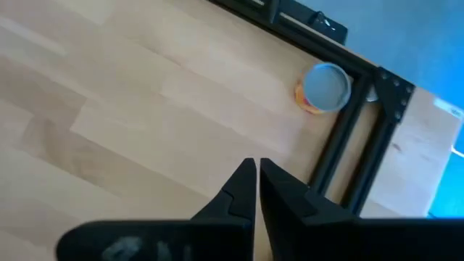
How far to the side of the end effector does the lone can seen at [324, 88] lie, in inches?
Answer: Right: 4.3 inches.
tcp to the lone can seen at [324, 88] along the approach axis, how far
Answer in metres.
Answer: 0.211 metres.
